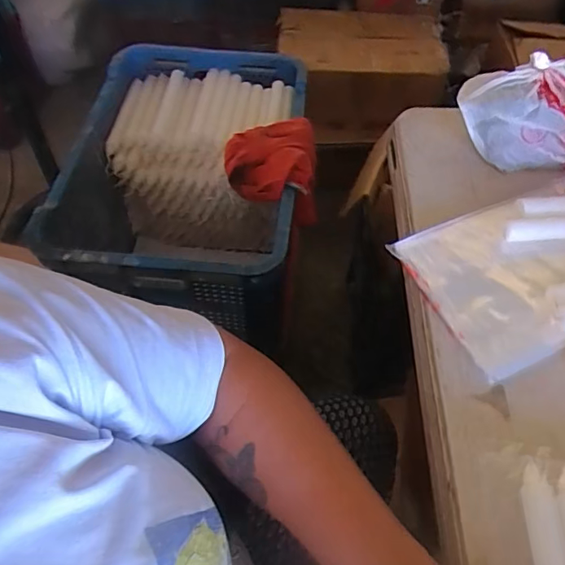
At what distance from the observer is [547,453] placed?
0.372 meters

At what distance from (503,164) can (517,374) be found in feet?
0.862

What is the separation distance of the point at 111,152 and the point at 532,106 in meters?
0.677

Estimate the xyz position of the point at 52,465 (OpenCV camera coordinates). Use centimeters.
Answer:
(-10.2, 8.1, 22.0)

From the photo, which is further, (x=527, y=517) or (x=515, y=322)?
(x=515, y=322)

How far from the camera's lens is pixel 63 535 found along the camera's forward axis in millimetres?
220

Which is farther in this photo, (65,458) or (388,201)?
(388,201)

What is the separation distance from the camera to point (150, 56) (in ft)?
3.175

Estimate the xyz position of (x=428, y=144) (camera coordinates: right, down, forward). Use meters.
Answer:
(0.176, -0.166, 0.598)

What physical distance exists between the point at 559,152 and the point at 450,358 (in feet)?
0.930

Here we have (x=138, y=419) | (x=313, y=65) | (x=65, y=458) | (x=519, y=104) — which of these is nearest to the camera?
(x=65, y=458)

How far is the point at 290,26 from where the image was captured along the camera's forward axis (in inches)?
54.31

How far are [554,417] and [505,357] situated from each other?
0.057m

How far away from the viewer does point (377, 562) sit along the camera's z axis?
0.322m

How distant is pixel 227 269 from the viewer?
2.157 ft

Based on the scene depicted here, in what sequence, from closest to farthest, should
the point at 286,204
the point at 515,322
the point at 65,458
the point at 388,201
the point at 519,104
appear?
the point at 65,458 < the point at 515,322 < the point at 519,104 < the point at 286,204 < the point at 388,201

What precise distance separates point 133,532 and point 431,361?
0.940ft

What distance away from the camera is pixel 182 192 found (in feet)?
3.018

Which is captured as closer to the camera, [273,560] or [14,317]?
[14,317]

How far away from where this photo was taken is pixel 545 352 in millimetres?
427

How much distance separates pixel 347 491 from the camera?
0.343 metres

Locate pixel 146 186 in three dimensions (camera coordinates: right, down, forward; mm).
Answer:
(-246, -175, 901)

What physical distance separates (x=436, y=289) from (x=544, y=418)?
138mm
